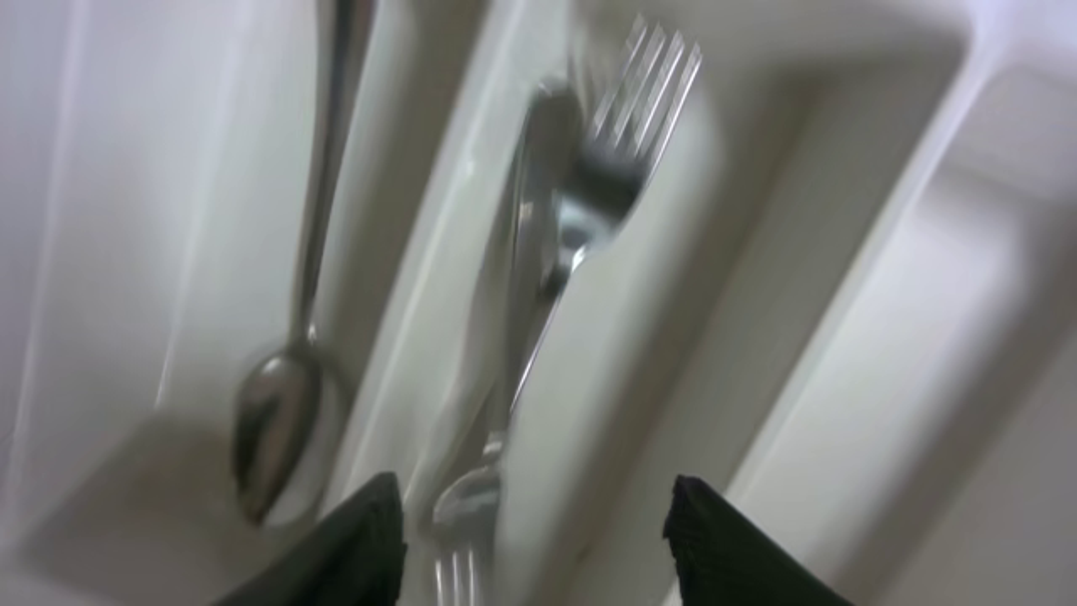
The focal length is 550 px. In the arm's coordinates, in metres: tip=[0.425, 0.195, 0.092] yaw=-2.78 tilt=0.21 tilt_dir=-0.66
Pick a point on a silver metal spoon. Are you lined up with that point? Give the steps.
Silver metal spoon: at (286, 386)
Spot straight below the gripper: (567, 331)
Offset right in the picture ~ -0.097 m
Offset up in the picture ~ -0.019 m
Picture right, in the arm's axes = (cos(yaw), sin(yaw)) = (cos(-2.78), sin(-2.78)) = (-0.935, -0.354)
Picture up, in the arm's axes = (-sin(yaw), cos(yaw)) = (0.354, -0.935)
Move = offset right * picture right + offset up * picture up = -0.097 * (-0.935, -0.354) + (-0.019) * (0.354, -0.935) = (0.084, 0.052) m
New position = tip + move = (0.425, 0.195) + (0.084, 0.052) = (0.509, 0.247) m
Distance to move = sqrt(0.084**2 + 0.052**2) = 0.099 m
Lined up (within 0.02 m)? 0.099 >= 0.02, so no
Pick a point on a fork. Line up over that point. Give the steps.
Fork: at (636, 111)
Spot straight below the gripper: (567, 331)
Offset right in the picture ~ 0.020 m
Offset up in the picture ~ 0.074 m
Picture right, in the arm's axes = (cos(yaw), sin(yaw)) = (cos(-2.78), sin(-2.78)) = (-0.935, -0.354)
Picture up, in the arm's axes = (-sin(yaw), cos(yaw)) = (0.354, -0.935)
Move = offset right * picture right + offset up * picture up = 0.020 * (-0.935, -0.354) + 0.074 * (0.354, -0.935) = (0.007, -0.076) m
New position = tip + move = (0.425, 0.195) + (0.007, -0.076) = (0.432, 0.119) m
Distance to move = sqrt(0.007**2 + (-0.076)**2) = 0.076 m
Lined up already (within 0.02 m)? 0.076 >= 0.02, so no
